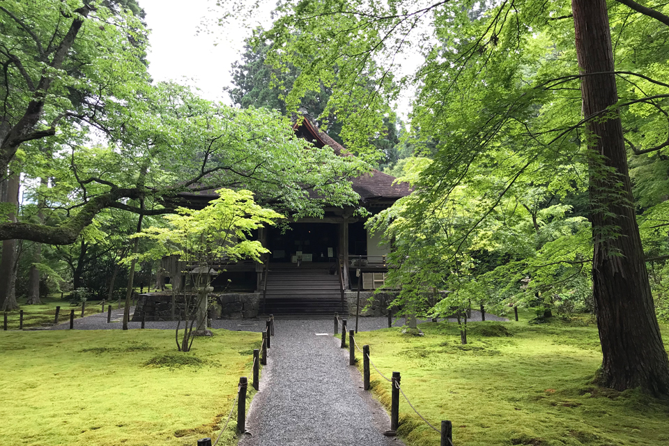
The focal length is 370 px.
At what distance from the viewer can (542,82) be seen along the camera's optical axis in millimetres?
4254

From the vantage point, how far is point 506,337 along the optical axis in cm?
1080

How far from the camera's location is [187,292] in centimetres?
1052

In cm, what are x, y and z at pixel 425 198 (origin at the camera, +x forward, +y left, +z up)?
(424, -103, 27)

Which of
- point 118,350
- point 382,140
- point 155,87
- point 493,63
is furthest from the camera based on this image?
point 382,140

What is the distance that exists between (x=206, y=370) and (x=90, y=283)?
2018cm

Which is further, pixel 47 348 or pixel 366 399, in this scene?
pixel 47 348

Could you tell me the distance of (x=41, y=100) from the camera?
8453mm

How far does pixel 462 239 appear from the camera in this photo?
4957 millimetres

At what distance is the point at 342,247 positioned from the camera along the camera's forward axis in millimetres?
18031

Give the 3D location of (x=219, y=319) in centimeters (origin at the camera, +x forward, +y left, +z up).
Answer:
(1538, 473, -396)

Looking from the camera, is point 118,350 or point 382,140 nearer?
point 118,350

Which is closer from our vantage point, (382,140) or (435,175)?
(435,175)

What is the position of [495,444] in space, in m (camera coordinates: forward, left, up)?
(3.89, -1.67, -2.30)

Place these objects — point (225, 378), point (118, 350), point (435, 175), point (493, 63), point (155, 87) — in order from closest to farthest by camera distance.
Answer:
1. point (435, 175)
2. point (493, 63)
3. point (225, 378)
4. point (118, 350)
5. point (155, 87)

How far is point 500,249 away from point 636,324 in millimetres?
3813

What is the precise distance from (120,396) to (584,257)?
7.69 m

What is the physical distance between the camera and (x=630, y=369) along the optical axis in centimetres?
477

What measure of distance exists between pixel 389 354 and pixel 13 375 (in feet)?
24.1

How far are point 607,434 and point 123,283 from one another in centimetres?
2636

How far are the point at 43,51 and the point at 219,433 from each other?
1131 centimetres

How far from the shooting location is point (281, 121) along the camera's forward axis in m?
11.0

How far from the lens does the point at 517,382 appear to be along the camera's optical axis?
609 centimetres
